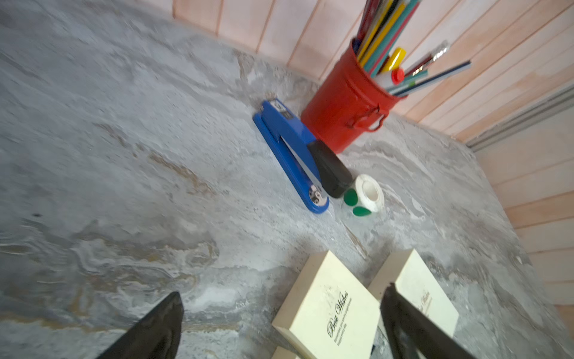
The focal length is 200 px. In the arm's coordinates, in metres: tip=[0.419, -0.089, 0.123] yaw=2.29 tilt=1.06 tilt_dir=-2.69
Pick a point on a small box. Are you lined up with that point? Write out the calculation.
Small box: at (403, 269)
Going straight down, the gripper lands at: (230, 302)
Gap right in the image ~ 0.193 m
Gap up in the image ~ 0.033 m
Image right, in the arm's axes = (cos(yaw), sin(yaw)) = (cos(2.29), sin(2.29)) = (-0.659, 0.752)
Image up, in the arm's axes = (-sin(yaw), cos(yaw)) = (-0.752, -0.659)
Move = gap right * image right + gap up * image up = 0.193 * (-0.659, 0.752) + 0.033 * (-0.752, -0.659) = (-0.152, 0.123) m
New position = tip + move = (0.419, -0.089) + (-0.152, 0.123) = (0.267, 0.034) m
Length of the move = sqrt((-0.152)**2 + 0.123**2) = 0.196 m
Lined up (within 0.02 m)? 0.196 >= 0.02, so no
